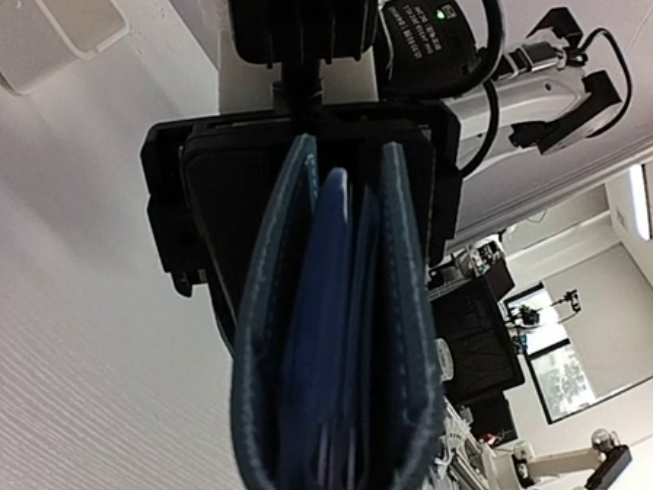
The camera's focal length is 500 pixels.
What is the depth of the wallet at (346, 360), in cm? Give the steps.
Real size ~ 2.3 cm
Opposite edges: (235, 360), (436, 360)
Apparent size = 436 - 235 = 201 px
Distance from the camera = focal length * real size / apparent size = 500 * 2.3 / 201 = 5.7 cm
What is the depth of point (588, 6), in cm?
65.3
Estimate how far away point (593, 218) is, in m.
5.591
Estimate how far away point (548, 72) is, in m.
0.335
